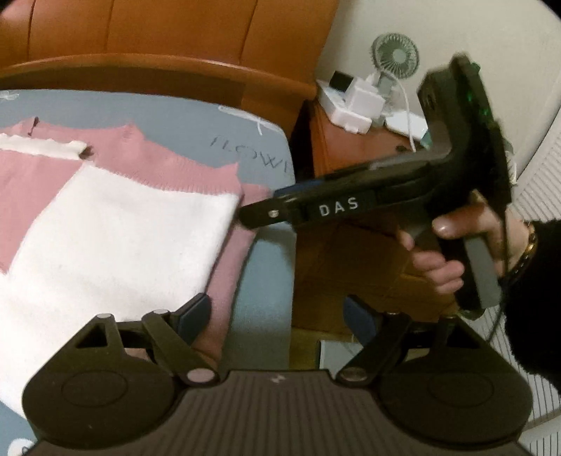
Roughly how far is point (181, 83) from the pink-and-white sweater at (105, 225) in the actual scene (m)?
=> About 0.306 m, straight-line.
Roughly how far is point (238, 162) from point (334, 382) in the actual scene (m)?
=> About 0.245 m, straight-line.
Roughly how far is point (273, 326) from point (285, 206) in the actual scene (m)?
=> About 0.073 m, straight-line.
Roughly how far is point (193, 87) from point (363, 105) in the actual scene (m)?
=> About 0.270 m, straight-line.
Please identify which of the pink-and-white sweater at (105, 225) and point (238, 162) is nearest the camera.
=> The pink-and-white sweater at (105, 225) is closest.
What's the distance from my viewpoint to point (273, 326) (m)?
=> About 0.157 m from the camera.
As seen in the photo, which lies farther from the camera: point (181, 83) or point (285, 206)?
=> Point (181, 83), I'd say.
